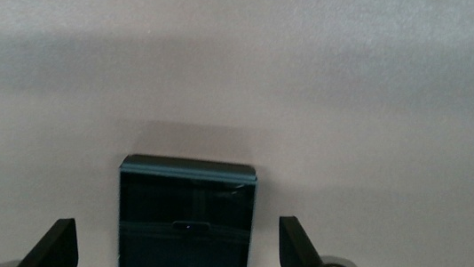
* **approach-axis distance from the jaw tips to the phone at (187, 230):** 0.5 in
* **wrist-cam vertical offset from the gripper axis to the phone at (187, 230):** Down 0.4 in
